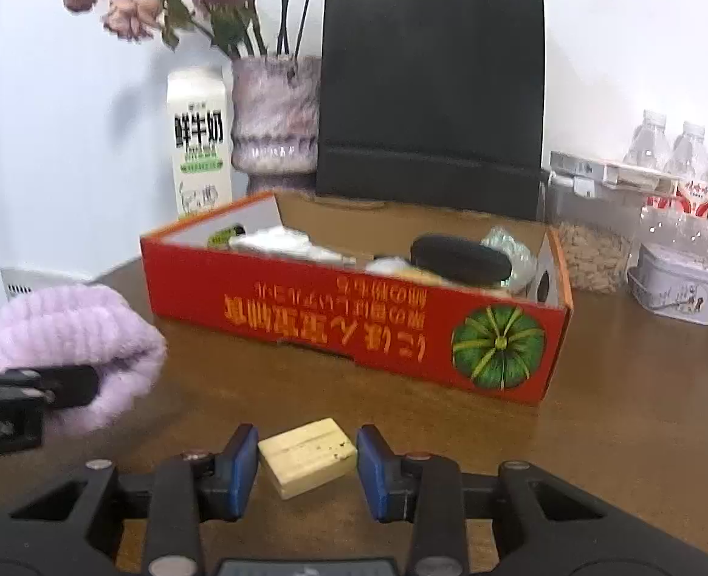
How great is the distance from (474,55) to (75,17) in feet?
2.482

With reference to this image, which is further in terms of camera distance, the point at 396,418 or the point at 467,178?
the point at 467,178

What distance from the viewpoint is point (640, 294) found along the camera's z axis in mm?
444

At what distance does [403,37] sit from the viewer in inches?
17.44

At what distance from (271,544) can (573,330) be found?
12.75 inches

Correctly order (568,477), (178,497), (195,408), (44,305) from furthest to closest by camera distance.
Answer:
(195,408) > (568,477) > (44,305) > (178,497)

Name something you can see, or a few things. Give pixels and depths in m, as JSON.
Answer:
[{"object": "small pale wooden block", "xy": [307, 457], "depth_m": 0.135}]

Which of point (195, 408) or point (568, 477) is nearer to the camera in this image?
point (568, 477)

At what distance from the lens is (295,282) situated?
30.1 centimetres

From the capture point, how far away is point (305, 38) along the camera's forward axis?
566 mm

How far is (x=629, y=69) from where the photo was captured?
18.07 inches

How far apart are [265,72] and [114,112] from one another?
0.405 metres

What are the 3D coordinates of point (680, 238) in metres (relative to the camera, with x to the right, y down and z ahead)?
(0.420, -0.073, 0.464)

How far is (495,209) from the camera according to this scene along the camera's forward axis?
0.469 meters

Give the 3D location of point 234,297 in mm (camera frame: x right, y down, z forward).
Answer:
(-88, 7, 327)

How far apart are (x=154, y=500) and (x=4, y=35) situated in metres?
1.187

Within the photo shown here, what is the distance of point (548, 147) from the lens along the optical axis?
53.5 centimetres

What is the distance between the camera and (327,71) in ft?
1.577
